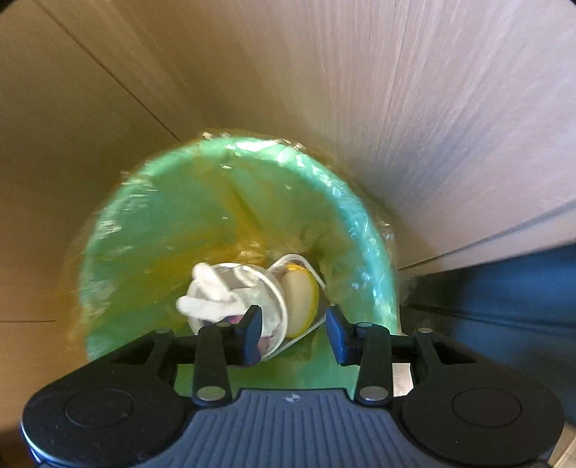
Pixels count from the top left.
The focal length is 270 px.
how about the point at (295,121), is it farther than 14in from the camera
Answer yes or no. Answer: no
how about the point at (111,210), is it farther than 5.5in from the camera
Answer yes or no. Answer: yes
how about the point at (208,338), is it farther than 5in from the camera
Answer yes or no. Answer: no
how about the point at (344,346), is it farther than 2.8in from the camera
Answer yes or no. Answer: yes
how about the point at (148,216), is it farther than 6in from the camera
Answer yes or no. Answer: yes
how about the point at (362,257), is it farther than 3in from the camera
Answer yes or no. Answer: yes
